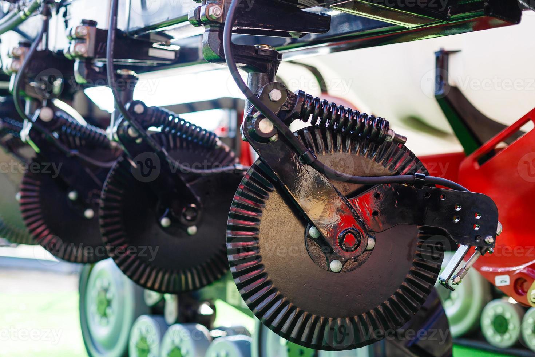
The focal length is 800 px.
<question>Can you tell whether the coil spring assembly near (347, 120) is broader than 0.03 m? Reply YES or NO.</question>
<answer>YES</answer>
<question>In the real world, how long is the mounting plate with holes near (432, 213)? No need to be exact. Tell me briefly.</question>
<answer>Probably 0.3 m.</answer>
